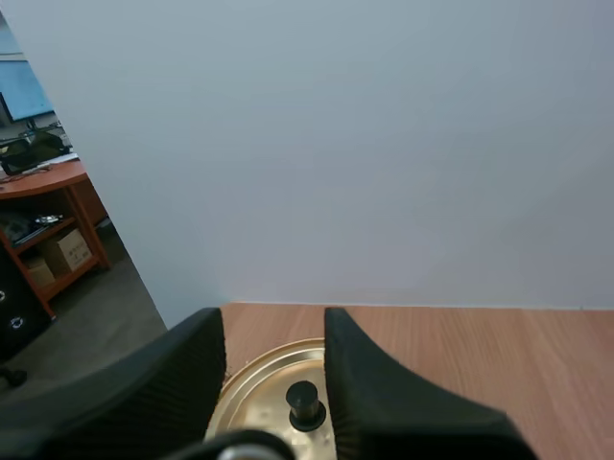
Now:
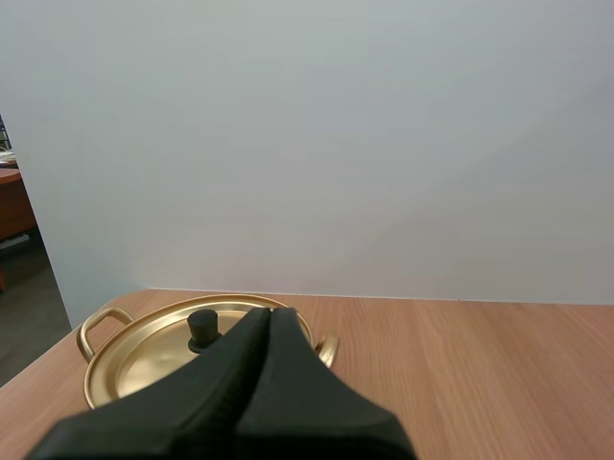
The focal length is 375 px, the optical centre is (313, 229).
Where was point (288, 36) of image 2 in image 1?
[359, 29]
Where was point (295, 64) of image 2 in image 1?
[370, 61]
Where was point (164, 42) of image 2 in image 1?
[218, 56]
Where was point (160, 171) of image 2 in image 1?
[232, 191]
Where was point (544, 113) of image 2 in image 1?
out of view
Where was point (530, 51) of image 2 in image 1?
out of view
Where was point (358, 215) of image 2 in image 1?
[454, 223]
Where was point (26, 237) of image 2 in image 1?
hidden
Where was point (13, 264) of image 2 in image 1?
[113, 241]
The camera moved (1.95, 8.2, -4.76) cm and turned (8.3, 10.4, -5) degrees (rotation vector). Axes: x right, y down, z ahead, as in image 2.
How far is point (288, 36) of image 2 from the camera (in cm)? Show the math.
In image 1: (359, 29)
Lens distortion: small
With the camera's turn undone = (359, 29) rotated by (-8.3, -10.4, 5) degrees = (304, 97)
Disparity in y = 97 - 36 = 61 px
Pixels from centre = 97 - 229 = -132 px
Depth = (focal length * move down - pixels from centre * move ahead) / disparity = (375 * 8.2 - (-132) * (-4.76)) / 61 = (3075 - 628.32) / 61 = 2446.68 / 61 = 40.1 cm
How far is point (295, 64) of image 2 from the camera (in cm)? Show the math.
In image 1: (370, 61)
Lens distortion: small
With the camera's turn undone = (370, 61) rotated by (-8.3, -10.4, 5) degrees = (312, 127)
Disparity in y = 127 - 64 = 63 px
Pixels from centre = 127 - 229 = -102 px
Depth = (focal length * move down - pixels from centre * move ahead) / disparity = (375 * 8.2 - (-102) * (-4.76)) / 63 = (3075 - 485.52) / 63 = 2589.48 / 63 = 41.1 cm
